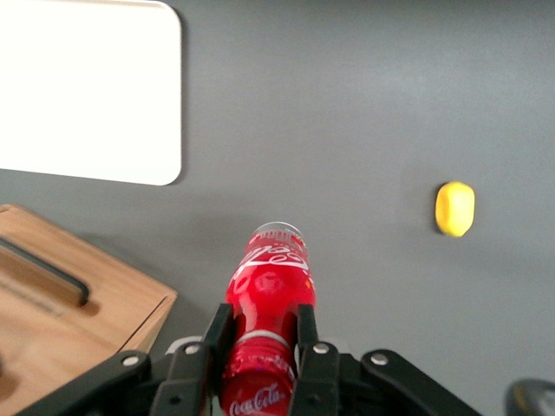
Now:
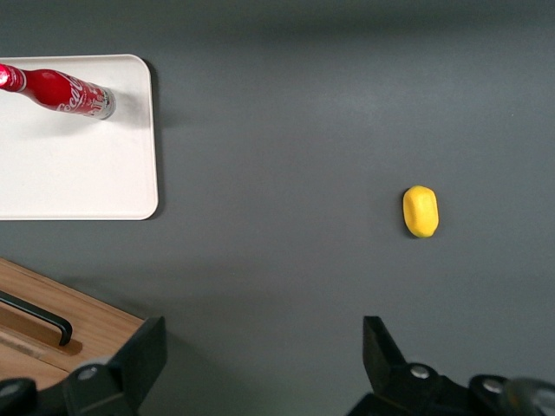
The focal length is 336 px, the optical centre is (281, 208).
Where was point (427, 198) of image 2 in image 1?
[466, 197]
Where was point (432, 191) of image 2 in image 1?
[471, 190]
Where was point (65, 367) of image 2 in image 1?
[86, 327]
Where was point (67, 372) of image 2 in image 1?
[88, 333]
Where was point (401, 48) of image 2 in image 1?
[466, 23]
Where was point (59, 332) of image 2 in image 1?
[78, 293]
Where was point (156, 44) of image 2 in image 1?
out of view
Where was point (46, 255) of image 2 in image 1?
[64, 209]
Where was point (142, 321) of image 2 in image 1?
[157, 284]
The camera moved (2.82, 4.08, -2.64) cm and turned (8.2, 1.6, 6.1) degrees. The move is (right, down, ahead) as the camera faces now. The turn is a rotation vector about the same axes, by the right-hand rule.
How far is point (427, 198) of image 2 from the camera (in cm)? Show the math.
In image 1: (466, 197)
Lens distortion: small
With the camera's turn undone = (466, 197) rotated by (-8.2, -1.6, -6.1) degrees = (455, 226)
Parallax in x = 455 - 427 = 28 px
Pixels from centre = 455 - 281 = 174 px
Depth = (focal length · move right - pixels from centre · move ahead) / parallax = (336 · 2.82 - 174 · (-2.64)) / 28 = (947.52 - (-459.36)) / 28 = 1406.88 / 28 = 50.2 cm
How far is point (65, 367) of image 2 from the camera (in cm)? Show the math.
In image 1: (86, 327)
Lens distortion: small
With the camera's turn undone = (86, 327) rotated by (-8.2, -1.6, -6.1) degrees = (77, 410)
Parallax in y = 410 - 367 = 43 px
Pixels from centre = 410 - 208 = 202 px
Depth = (focal length · move down - pixels from centre · move ahead) / parallax = (336 · 4.08 - 202 · (-2.64)) / 43 = (1370.88 - (-533.28)) / 43 = 1904.16 / 43 = 44.3 cm
